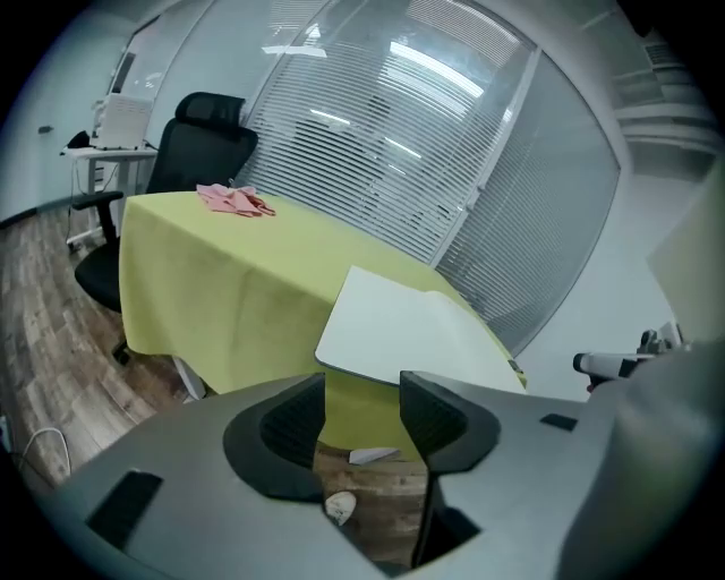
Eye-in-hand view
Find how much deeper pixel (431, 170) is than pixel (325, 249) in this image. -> 295 mm.
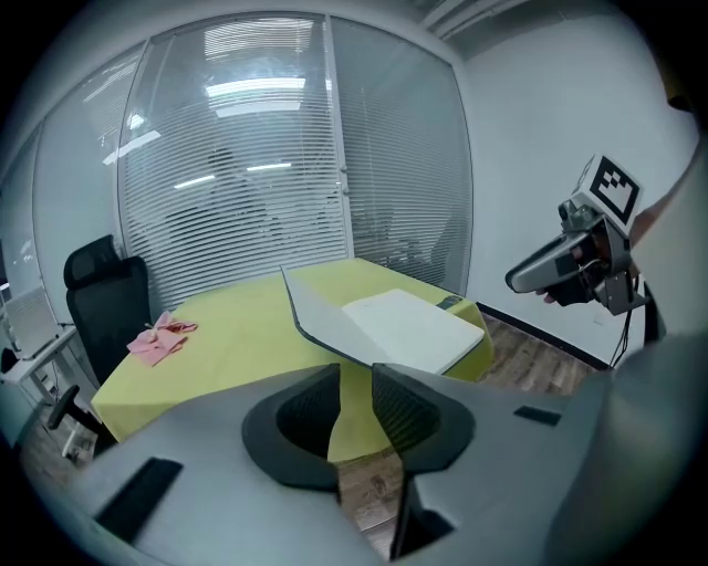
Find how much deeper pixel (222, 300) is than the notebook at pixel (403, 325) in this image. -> 218 mm.
